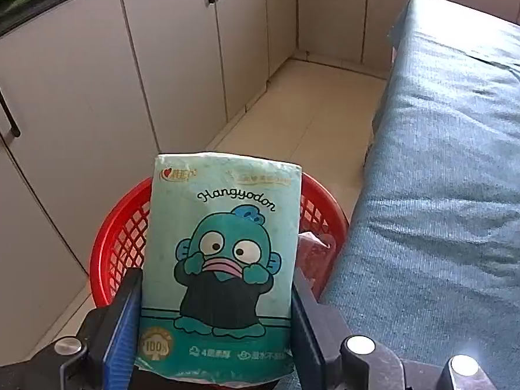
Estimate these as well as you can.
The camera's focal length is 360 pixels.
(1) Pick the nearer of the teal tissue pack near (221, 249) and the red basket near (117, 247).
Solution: The teal tissue pack.
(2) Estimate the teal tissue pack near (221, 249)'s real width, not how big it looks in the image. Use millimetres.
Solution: 46 mm.
